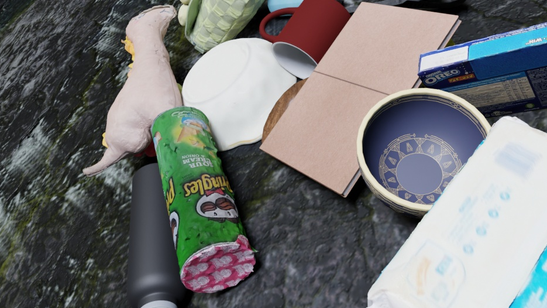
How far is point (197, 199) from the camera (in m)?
0.546
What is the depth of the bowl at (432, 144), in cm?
46.0
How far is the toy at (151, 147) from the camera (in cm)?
78.3
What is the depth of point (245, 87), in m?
0.695
